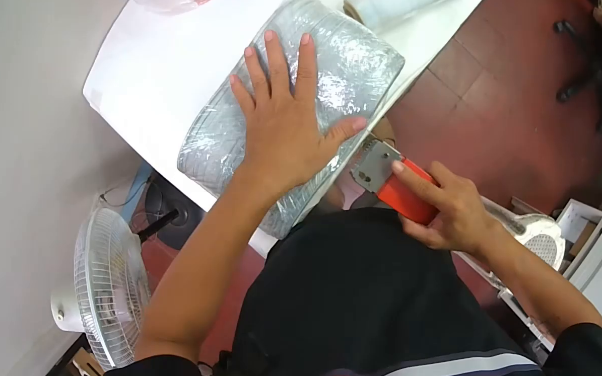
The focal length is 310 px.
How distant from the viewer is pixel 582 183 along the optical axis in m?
1.150

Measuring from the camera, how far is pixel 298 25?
327 millimetres

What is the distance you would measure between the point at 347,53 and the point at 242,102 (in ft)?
0.440

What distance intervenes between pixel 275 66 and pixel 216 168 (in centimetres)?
14.3

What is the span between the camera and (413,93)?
119.7cm

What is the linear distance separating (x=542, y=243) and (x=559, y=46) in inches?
39.77

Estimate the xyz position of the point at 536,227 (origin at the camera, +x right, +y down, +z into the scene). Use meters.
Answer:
(0.790, 0.140, 0.817)

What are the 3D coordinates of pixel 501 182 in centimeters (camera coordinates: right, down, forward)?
(91.9, -2.8, 121.3)

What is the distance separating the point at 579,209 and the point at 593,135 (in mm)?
427

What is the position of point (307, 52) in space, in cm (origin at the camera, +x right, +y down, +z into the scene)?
(0.2, -14.7, 31.5)

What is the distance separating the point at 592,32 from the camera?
91.7cm

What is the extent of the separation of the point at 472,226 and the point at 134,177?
121.2 centimetres

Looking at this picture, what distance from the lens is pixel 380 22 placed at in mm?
443

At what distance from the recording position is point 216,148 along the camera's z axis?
36.6cm

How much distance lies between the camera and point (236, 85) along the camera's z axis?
0.349 metres

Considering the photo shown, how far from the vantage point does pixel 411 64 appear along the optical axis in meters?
0.495

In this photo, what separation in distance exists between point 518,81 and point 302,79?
4.242ft

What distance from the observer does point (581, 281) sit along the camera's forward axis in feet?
2.675
